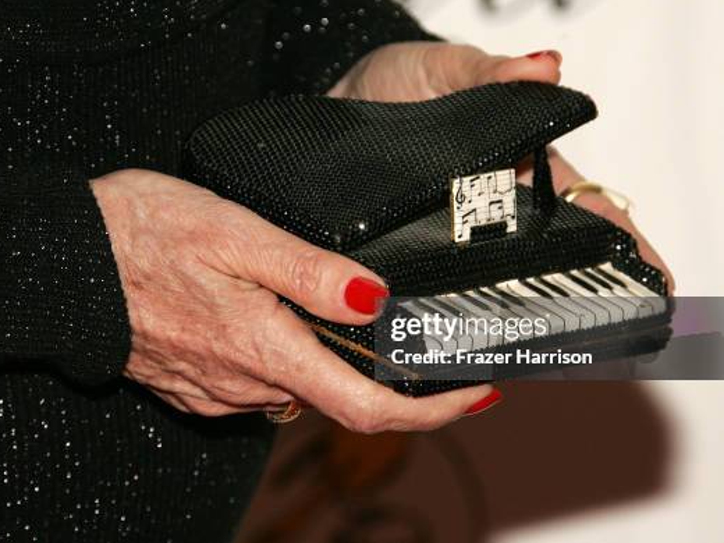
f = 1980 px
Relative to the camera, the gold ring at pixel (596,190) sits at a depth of 75.3 cm.
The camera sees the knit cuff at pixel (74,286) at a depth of 64.2 cm.
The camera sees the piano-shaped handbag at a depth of 67.7 cm.
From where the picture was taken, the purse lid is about 67.2 cm away.
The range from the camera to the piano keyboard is 66.1 cm.
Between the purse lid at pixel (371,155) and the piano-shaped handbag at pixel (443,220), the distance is 3.4 cm.
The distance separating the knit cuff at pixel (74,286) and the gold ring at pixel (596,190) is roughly 21.8 cm.
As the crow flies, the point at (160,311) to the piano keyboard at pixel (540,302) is 12.6 cm.
